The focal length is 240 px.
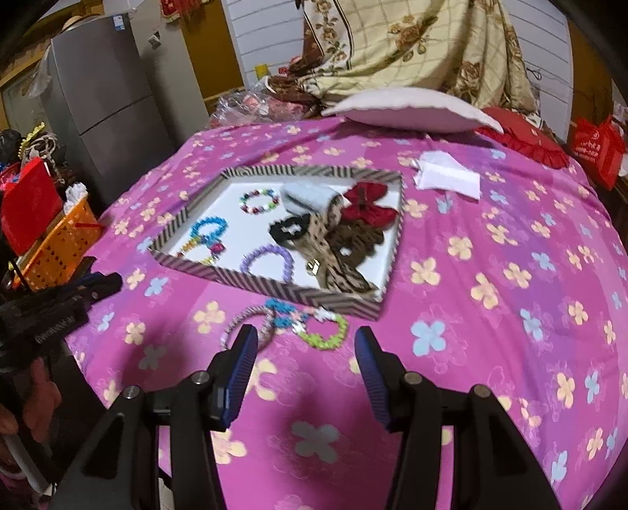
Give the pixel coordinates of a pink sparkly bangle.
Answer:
(269,323)

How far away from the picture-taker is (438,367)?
17.6cm

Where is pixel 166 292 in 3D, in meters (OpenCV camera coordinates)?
(-0.202, 0.050, 0.285)

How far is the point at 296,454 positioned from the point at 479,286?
0.794 feet

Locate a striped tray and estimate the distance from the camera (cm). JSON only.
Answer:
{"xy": [271, 292], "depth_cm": 24.3}

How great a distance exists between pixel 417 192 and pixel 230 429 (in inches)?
15.69

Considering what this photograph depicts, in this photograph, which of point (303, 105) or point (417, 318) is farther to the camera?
point (303, 105)

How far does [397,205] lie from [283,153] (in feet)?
1.068

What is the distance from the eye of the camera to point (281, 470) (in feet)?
0.439

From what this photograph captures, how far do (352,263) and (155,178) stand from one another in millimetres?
705

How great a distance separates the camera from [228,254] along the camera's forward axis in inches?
12.38

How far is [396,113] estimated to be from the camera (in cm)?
46.2

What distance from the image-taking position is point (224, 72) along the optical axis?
104.9 cm

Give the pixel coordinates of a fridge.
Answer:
(105,101)

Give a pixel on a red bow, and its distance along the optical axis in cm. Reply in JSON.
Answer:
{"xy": [368, 206], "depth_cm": 30.9}

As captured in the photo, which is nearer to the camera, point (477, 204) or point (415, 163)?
point (477, 204)

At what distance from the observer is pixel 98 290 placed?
0.133 metres

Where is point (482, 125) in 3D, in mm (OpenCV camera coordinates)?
(396, -309, 406)

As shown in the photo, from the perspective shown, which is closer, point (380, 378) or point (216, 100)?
point (380, 378)

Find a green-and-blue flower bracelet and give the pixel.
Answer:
(325, 330)

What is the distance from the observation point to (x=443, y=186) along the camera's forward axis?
1.112 feet

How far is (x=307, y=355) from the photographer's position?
20.6 cm
